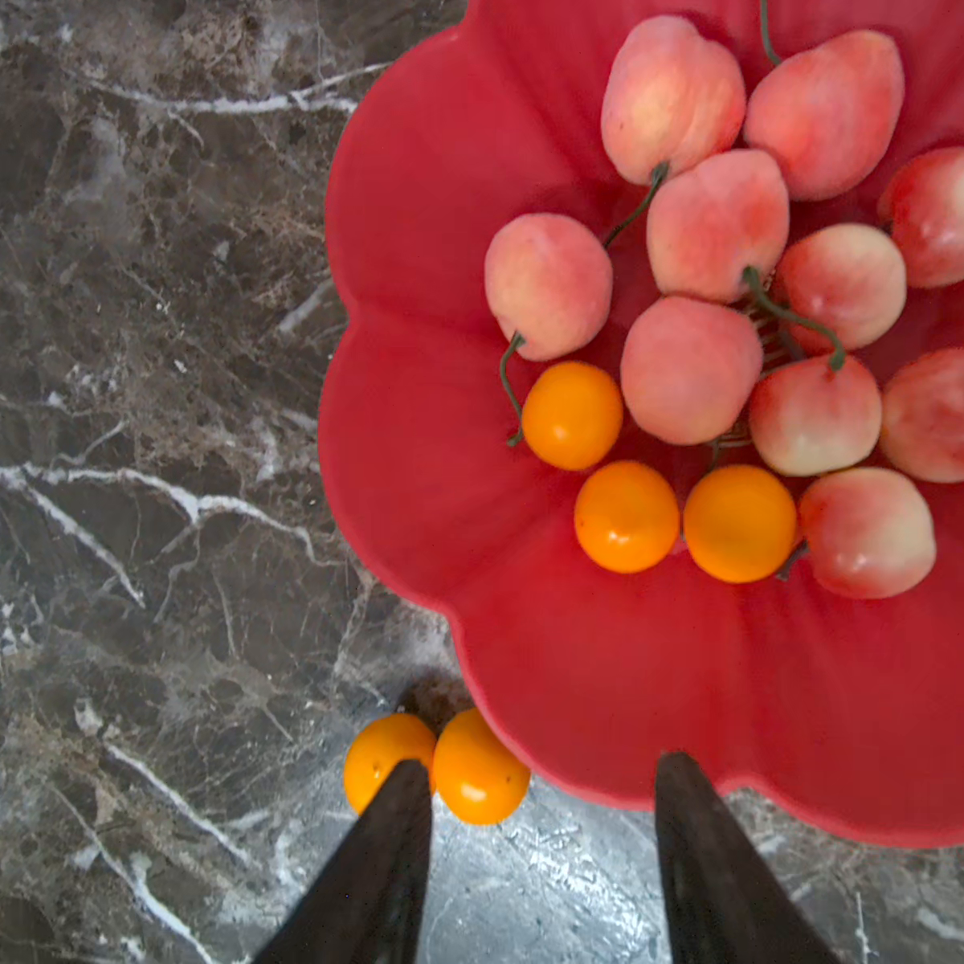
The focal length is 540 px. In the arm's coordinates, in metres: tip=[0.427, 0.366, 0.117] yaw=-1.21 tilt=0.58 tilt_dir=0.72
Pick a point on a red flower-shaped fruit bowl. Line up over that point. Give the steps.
Red flower-shaped fruit bowl: pixel (774, 710)
Going straight down, the gripper lands at: (593, 683)
Error right in the picture ≈ 0.050 m
Error up in the picture ≈ -0.004 m
Picture right, in the arm's axes = (cos(yaw), sin(yaw)) = (cos(-1.21), sin(-1.21)) = (0.353, -0.936)
Picture up, in the arm's axes = (-sin(yaw), cos(yaw)) = (0.936, 0.353)
Move = error right × picture right + error up × picture up = 0.050 × (0.353, -0.936) + (-0.004) × (0.936, 0.353) = (0.014, -0.048) m
New position = tip + move = (0.427, 0.366) + (0.014, -0.048) = (0.441, 0.318) m
Length of the move = √(0.014² + (-0.048)²) = 0.050 m
Already lined up (within 0.02 m)? 0.050 ≥ 0.02, so no
